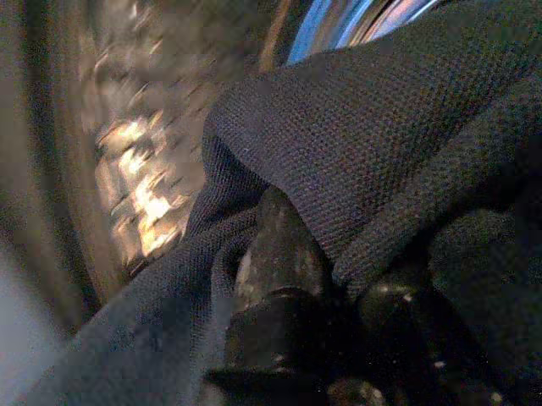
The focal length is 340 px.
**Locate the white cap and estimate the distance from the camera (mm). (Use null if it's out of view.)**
null

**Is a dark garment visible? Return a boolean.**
true

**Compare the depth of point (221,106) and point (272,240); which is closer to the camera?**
point (272,240)

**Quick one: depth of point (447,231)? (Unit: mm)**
roughly 57mm

